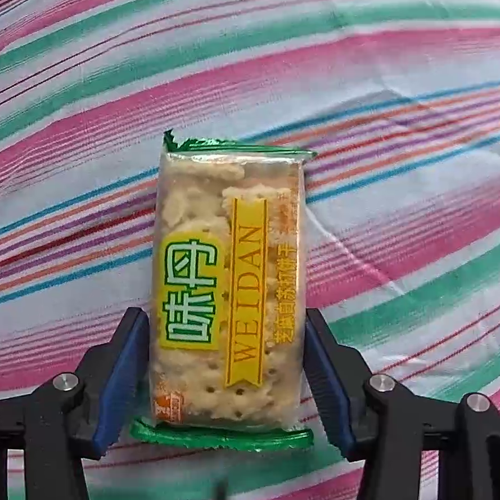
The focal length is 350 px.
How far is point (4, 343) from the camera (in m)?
0.144
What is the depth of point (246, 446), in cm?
9.6
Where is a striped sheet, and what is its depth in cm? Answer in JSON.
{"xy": [373, 19], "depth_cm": 15.5}
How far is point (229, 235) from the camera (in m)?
0.111
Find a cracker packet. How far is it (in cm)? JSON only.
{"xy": [226, 316], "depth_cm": 10.5}
